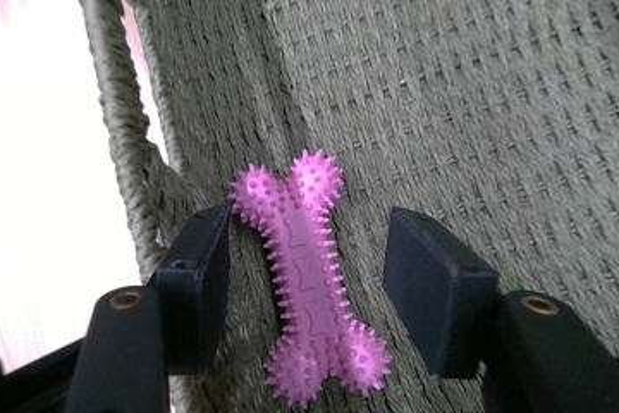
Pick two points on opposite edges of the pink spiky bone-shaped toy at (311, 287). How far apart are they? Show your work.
True span ≈ 9.5 cm
Endpoints: (289, 176), (329, 375)
Span in pixels = √((329 − 289)² + (375 − 176)²) = 203 px
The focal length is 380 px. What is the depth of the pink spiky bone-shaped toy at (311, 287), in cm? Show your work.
Depth = focal length × true span / span in pixels = 380 × 9.5 / 203 = 17.8 cm
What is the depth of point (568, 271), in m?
0.19
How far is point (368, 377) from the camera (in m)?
0.17
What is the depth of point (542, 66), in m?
0.20
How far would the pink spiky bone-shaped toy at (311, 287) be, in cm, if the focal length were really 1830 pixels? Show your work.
Depth = focal length × true span / span in pixels = 1830 × 9.5 / 203 = 85.6 cm
